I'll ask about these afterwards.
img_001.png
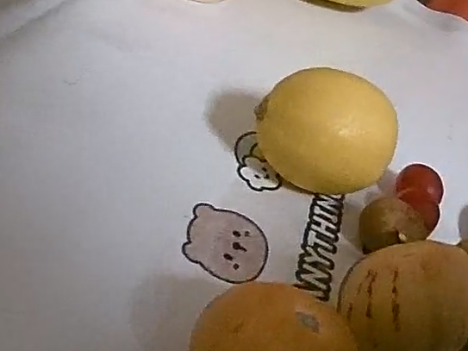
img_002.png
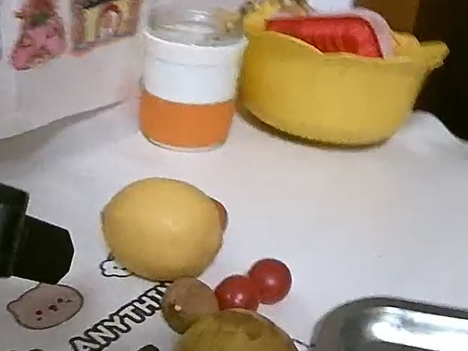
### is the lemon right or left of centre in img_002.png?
left

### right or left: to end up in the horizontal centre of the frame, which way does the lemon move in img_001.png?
left

